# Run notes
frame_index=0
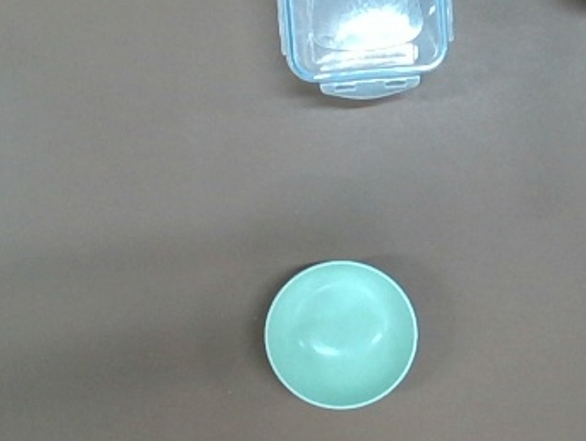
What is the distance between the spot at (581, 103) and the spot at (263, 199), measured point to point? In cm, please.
About 30.8 centimetres
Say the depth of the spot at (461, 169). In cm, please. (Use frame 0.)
About 60.8 centimetres
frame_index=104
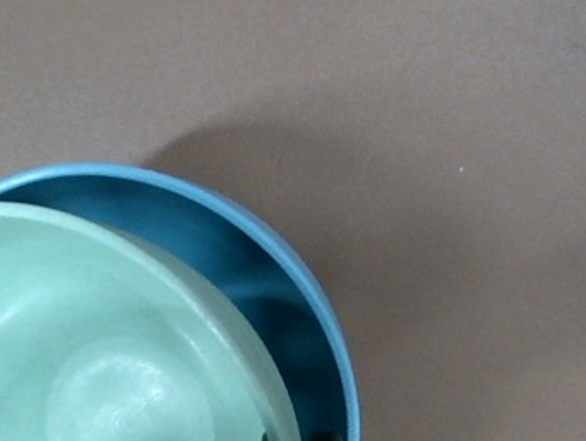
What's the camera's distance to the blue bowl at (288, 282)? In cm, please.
About 20.8 centimetres
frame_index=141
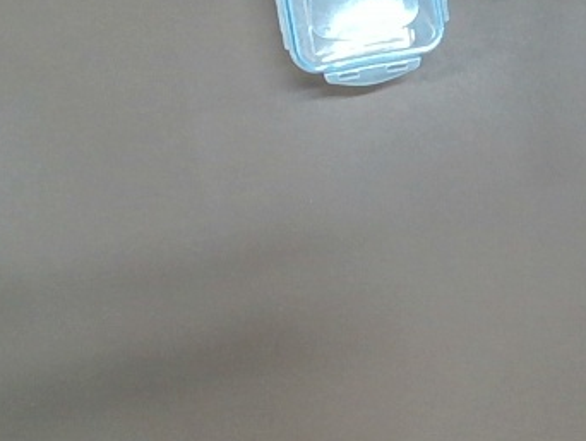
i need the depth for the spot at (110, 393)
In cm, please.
About 67.6 centimetres
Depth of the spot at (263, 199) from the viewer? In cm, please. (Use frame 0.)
About 62.3 centimetres
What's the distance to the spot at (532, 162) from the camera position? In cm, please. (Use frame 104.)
About 20.1 centimetres
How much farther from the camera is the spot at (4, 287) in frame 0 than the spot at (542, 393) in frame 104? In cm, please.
43.7 centimetres
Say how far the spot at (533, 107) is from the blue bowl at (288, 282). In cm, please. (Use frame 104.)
About 9.3 centimetres
